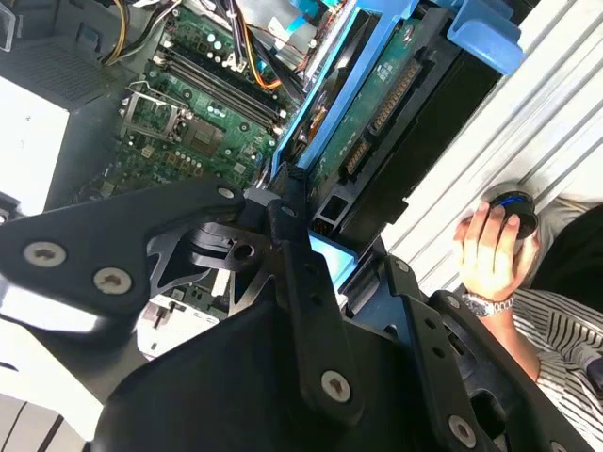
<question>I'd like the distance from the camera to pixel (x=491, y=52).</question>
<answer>Around 9.5 cm.</answer>
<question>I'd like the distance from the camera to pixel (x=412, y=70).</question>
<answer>Around 10.5 cm.</answer>
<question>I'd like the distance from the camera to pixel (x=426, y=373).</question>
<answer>Around 7.7 cm.</answer>
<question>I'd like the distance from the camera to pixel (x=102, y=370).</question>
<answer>Around 6.2 cm.</answer>
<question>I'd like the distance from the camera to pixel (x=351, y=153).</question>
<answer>Around 12.1 cm.</answer>
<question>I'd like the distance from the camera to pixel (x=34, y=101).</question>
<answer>Around 30.3 cm.</answer>
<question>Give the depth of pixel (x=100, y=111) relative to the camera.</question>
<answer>Around 37.4 cm.</answer>
